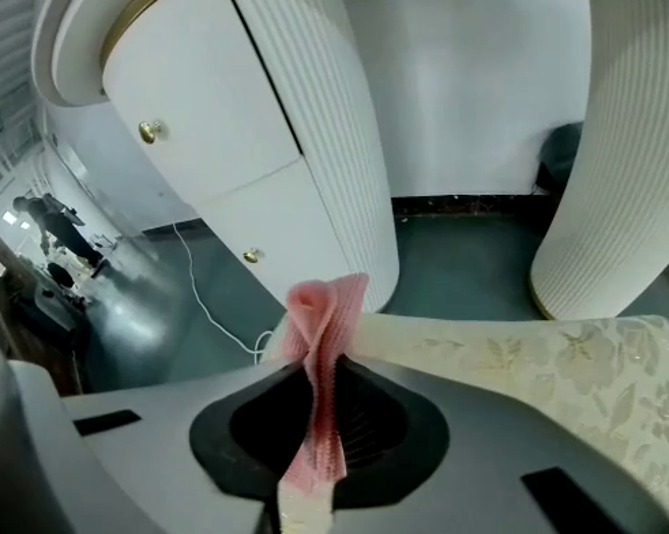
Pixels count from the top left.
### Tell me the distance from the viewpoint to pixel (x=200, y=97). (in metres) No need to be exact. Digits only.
0.14

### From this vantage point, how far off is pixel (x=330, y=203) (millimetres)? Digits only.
279

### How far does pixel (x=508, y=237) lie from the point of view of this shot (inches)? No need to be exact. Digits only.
23

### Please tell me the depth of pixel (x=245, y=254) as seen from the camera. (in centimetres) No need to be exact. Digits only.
31

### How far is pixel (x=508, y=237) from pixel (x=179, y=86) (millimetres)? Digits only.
882

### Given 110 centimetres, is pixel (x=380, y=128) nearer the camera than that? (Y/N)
Y

